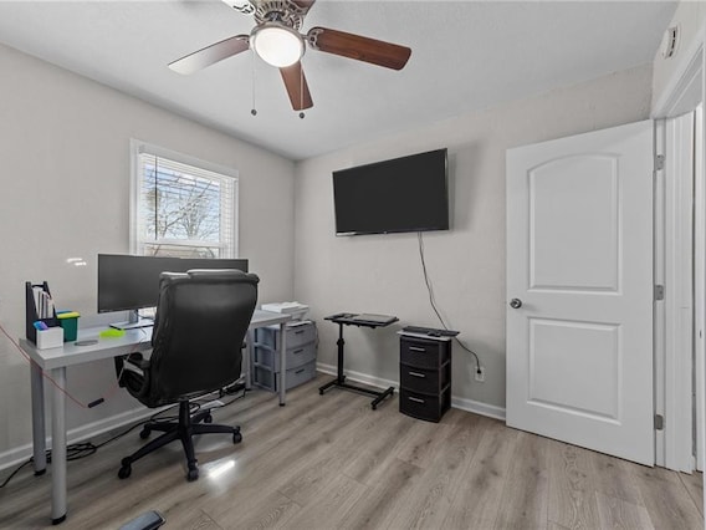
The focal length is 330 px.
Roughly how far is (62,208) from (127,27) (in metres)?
1.19

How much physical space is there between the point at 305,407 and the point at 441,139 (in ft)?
8.50

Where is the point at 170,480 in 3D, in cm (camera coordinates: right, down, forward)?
(-101, 119, 175)

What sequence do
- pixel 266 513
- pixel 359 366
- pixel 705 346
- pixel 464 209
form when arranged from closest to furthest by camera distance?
pixel 705 346
pixel 266 513
pixel 464 209
pixel 359 366

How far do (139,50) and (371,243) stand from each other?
2291mm

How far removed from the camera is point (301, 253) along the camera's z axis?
12.6 ft

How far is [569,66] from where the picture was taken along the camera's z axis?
2167 millimetres

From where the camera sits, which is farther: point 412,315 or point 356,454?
point 412,315

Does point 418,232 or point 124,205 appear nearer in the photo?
point 124,205

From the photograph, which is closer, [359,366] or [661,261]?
[661,261]

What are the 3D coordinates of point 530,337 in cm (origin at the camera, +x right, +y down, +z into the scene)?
(126, 52, 239)

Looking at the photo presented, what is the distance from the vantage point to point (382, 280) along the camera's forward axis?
3.24 m

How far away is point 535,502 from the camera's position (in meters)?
1.70

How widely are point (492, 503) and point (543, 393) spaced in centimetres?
95

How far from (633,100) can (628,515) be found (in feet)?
7.80

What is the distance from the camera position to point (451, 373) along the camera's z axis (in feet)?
9.25

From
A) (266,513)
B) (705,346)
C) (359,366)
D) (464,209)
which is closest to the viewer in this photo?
(705,346)

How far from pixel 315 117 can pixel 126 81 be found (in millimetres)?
1388

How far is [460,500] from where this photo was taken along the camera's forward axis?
1.69 meters

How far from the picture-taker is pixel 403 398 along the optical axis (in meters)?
2.66

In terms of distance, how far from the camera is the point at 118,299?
81.5 inches

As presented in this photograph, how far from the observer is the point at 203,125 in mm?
2866

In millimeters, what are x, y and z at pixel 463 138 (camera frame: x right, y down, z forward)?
(922, -1066, 2801)
